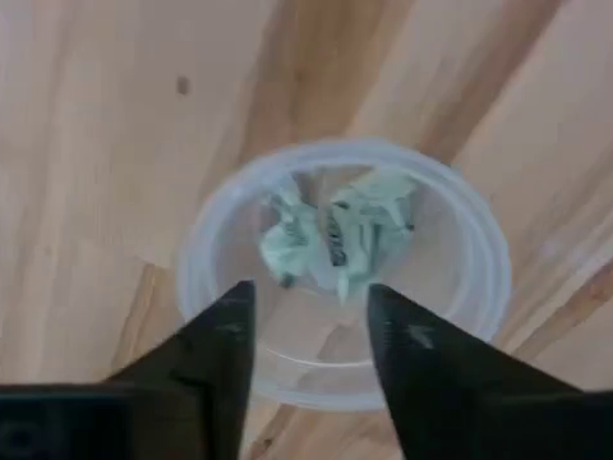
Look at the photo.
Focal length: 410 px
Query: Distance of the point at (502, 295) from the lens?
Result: about 13 cm
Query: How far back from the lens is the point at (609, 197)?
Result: about 18 cm
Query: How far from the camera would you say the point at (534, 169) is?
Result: about 17 cm
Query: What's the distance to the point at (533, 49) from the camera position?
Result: about 15 cm
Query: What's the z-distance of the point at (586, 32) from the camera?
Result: about 15 cm
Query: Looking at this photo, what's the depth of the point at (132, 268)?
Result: about 19 cm
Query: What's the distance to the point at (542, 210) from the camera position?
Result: about 18 cm
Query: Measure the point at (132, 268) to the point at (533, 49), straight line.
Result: about 19 cm
